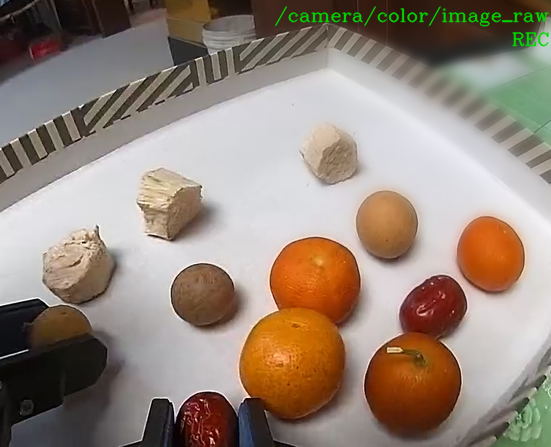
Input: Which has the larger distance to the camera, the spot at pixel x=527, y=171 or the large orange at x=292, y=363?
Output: The spot at pixel x=527, y=171, by depth.
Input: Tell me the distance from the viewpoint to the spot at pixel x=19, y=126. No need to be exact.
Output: The camera is 81 in from the spot at pixel x=19, y=126.
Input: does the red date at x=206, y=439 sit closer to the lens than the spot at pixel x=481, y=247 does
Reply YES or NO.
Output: YES.
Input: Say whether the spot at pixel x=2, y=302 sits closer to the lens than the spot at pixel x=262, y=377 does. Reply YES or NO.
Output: NO.
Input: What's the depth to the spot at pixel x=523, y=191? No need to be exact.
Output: Roughly 8 in.
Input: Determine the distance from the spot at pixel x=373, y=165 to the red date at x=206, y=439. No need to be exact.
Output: approx 6 in
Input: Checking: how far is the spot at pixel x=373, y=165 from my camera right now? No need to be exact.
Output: Close to 8 in.
